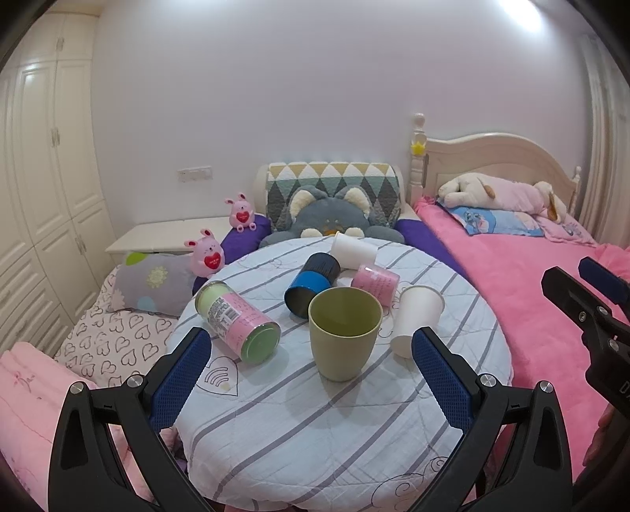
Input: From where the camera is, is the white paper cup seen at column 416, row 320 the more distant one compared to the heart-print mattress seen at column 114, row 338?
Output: No.
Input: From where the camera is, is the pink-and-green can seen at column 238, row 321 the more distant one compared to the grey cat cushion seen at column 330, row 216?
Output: No.
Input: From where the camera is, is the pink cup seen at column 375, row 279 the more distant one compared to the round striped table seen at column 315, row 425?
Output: Yes.
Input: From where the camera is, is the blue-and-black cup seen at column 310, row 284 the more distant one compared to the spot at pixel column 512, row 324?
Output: No.
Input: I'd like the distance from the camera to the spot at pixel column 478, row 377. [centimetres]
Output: 6.4 centimetres.
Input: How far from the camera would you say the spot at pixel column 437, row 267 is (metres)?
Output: 0.477 metres.
